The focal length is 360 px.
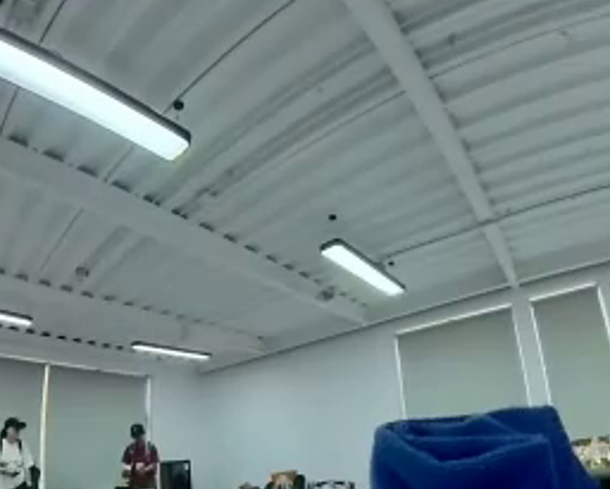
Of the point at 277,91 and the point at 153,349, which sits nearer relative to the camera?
the point at 277,91

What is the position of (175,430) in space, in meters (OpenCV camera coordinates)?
(-2.136, 2.777, 5.068)

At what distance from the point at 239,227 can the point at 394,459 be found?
9.825ft

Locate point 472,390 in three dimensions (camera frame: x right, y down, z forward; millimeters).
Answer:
(1962, 1627, 3669)

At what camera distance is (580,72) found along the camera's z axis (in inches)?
68.98

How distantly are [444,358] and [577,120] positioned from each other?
3.02 meters

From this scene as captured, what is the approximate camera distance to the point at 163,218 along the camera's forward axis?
2.68 metres

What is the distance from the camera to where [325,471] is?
13.414 ft

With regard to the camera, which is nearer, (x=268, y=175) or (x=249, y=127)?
(x=249, y=127)

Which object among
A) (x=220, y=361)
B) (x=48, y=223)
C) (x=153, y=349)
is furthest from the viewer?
(x=220, y=361)

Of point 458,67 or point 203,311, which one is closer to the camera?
point 458,67

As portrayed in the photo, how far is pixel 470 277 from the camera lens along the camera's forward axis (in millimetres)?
3978

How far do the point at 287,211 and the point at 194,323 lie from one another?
2.70 metres

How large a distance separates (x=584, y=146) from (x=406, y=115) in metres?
1.37

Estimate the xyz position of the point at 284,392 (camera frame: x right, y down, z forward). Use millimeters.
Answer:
(-334, 2098, 4921)

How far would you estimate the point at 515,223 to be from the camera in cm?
304.6

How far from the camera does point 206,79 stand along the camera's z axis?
6.290 feet

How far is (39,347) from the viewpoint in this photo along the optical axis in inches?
172.83

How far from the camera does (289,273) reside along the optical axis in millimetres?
3623

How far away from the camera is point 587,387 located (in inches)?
116.89

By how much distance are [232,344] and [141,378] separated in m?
1.72

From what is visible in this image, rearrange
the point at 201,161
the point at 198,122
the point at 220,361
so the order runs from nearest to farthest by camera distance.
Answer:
the point at 198,122
the point at 201,161
the point at 220,361

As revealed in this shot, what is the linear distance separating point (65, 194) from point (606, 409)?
16.753ft
